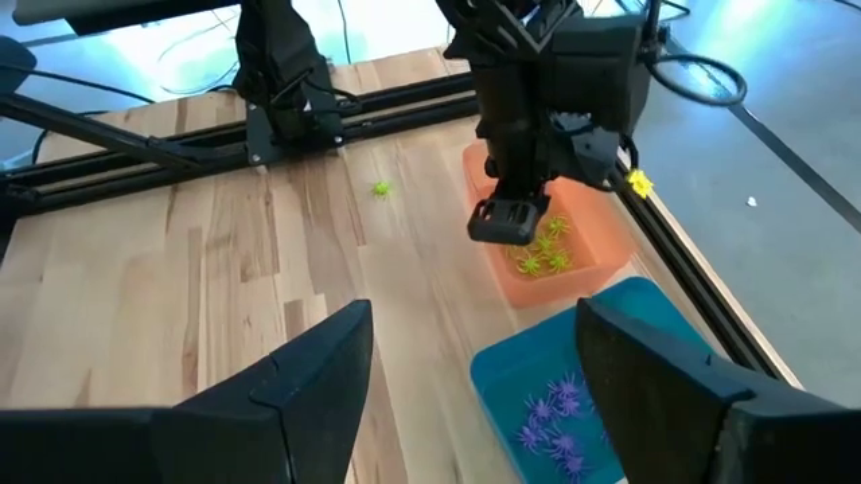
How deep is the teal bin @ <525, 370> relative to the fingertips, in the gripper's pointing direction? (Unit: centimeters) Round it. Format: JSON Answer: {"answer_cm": 24}
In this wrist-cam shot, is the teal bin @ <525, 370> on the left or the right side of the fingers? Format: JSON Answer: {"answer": "right"}
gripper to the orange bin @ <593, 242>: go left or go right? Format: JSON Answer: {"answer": "right"}
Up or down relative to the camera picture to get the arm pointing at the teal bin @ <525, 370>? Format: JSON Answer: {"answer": "down"}
